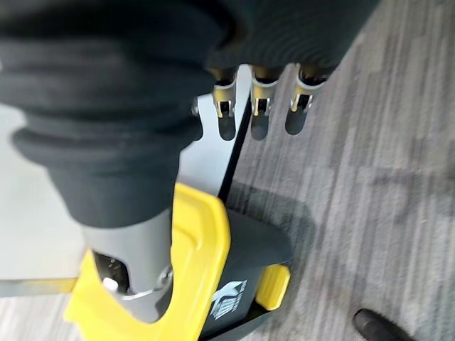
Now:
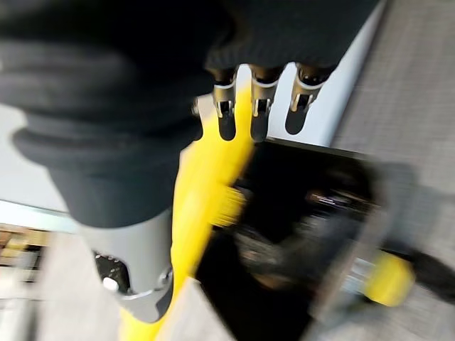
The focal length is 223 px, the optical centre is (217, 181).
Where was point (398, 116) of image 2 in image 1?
[280, 148]
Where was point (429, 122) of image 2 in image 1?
[300, 154]
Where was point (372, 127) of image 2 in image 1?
[263, 157]
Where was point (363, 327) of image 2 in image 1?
[265, 335]
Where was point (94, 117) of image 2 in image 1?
on the gripper
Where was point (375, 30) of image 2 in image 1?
hidden
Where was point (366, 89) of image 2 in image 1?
hidden
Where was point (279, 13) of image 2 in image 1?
on the gripper
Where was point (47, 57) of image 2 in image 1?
on the gripper
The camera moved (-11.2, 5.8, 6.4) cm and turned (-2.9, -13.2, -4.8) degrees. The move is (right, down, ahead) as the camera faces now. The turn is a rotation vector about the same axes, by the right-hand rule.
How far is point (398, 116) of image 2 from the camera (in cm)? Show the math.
In image 1: (280, 148)
Lens distortion: small
With the camera's turn undone = (280, 148) rotated by (2.9, 13.2, 4.8) degrees = (345, 141)
Disparity in x = 345 - 398 = -53 px
Pixels from centre = 345 - 217 = 128 px
Depth = (focal length * move right - pixels from centre * move ahead) / disparity = (223 * (-11.2) - 128 * 6.4) / (-53) = (-2497.6 - 819.2) / (-53) = -3316.8 / (-53) = 62.6 cm
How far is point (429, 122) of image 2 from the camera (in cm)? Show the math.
In image 1: (300, 154)
Lens distortion: small
With the camera's turn undone = (300, 154) rotated by (2.9, 13.2, 4.8) degrees = (369, 149)
Disparity in x = 369 - 429 = -60 px
Pixels from centre = 369 - 217 = 152 px
Depth = (focal length * move right - pixels from centre * move ahead) / disparity = (223 * (-11.2) - 152 * 6.4) / (-60) = (-2497.6 - 972.8) / (-60) = -3470.4 / (-60) = 57.8 cm
